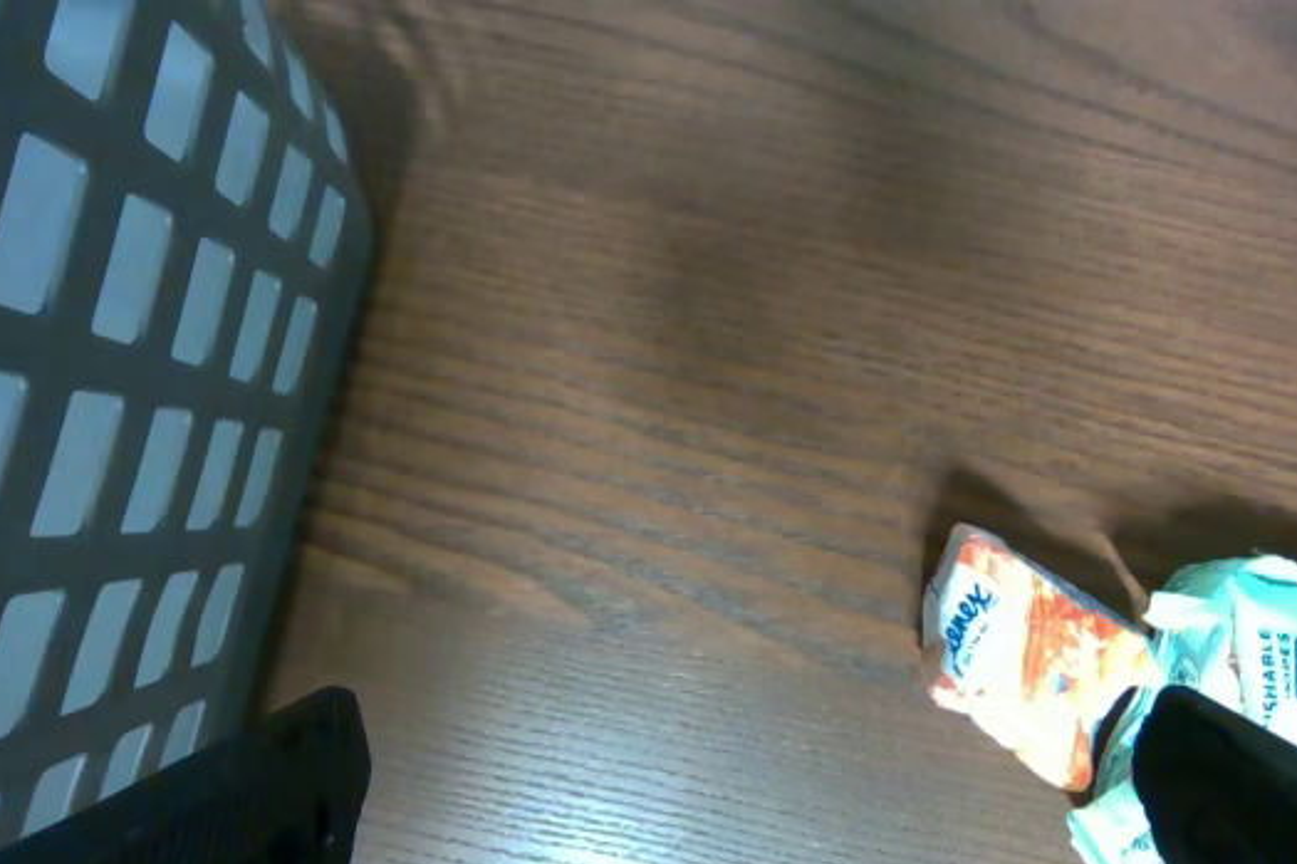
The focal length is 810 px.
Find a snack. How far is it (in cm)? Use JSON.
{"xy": [1035, 659], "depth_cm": 22.0}
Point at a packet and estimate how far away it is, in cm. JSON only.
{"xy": [1256, 617], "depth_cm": 22.3}
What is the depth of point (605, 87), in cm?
27.8
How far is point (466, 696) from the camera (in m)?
0.257
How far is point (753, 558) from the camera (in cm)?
26.3
